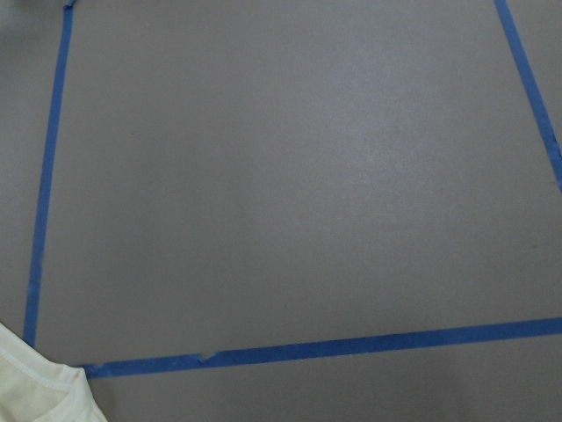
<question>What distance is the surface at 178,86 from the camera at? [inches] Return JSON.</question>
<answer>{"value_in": 14.1}</answer>
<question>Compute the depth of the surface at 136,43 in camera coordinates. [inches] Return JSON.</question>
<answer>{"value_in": 15.0}</answer>
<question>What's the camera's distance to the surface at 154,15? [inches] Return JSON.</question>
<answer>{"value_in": 15.4}</answer>
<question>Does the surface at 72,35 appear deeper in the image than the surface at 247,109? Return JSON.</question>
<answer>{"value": true}</answer>
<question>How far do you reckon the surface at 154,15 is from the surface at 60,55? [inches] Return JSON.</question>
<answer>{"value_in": 3.8}</answer>
